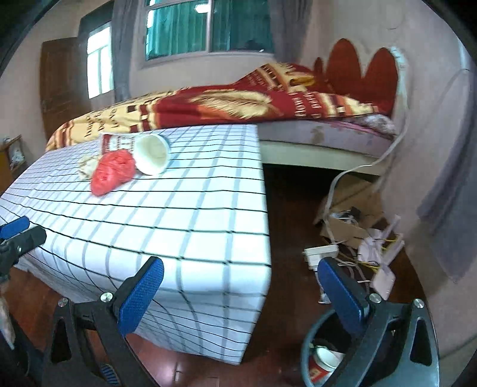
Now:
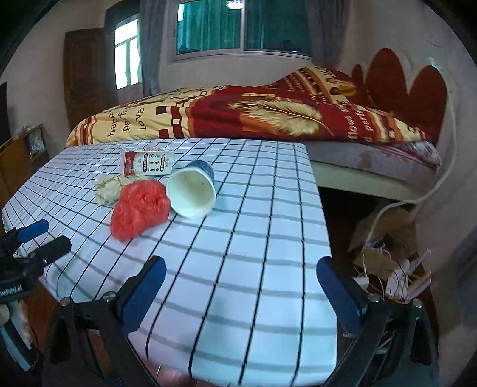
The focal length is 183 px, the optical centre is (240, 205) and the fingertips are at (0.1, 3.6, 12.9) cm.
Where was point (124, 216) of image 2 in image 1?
[101, 174]
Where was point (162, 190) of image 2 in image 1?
[130, 155]
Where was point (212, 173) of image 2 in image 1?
[170, 145]
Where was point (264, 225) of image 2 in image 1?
[206, 172]
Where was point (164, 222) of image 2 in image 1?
[130, 180]
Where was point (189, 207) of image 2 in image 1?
[150, 167]
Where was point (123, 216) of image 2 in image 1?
[100, 174]
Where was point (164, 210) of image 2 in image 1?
[131, 167]
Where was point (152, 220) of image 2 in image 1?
[122, 176]
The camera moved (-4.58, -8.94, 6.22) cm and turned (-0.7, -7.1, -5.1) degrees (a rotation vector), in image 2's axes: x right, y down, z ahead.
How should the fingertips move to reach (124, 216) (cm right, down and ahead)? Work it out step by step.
Same point in image 1: (101, 174)
Lens distortion: too large to triangulate
Estimated depth ≈ 20.6 cm
Right of the camera ≈ -15.3 cm
Down from the camera ≈ 1.5 cm
Offset = (right, down, depth) - fingertips = (-15.3, 1.5, 20.6) - (0.1, 3.6, 12.9) = (-15.4, -2.1, 7.7) cm
Would the fingertips close on that exact spot? no
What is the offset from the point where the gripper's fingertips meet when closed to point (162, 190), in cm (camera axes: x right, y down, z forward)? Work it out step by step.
Same point in image 1: (130, 155)
Lens distortion: too large to triangulate
Estimated depth ≈ 23.5 cm
Right of the camera ≈ -10.8 cm
Down from the camera ≈ -2.1 cm
Offset = (right, down, depth) - fingertips = (-10.8, -2.1, 23.5) - (0.1, 3.6, 12.9) = (-10.9, -5.7, 10.6) cm
Would the fingertips close on that exact spot? no
